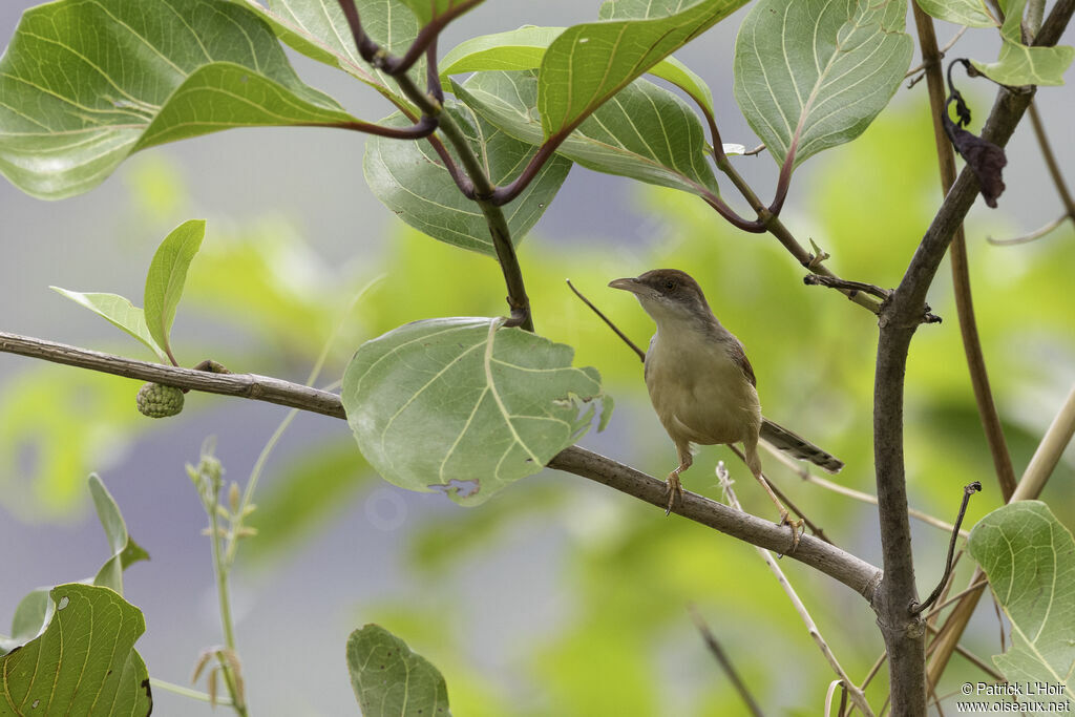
The range from the camera to the spot at (29, 148) is 27.2 centimeters.
The z-distance from the camera to the small brown bird is 44.6 centimeters.
The photo places the spot at (382, 25) at a depth of 29.5 centimeters.
From the lens, the spot at (788, 287) is about 61.4 centimeters away.
The estimated depth of the spot at (787, 140) from the camera is 31.1 centimeters.
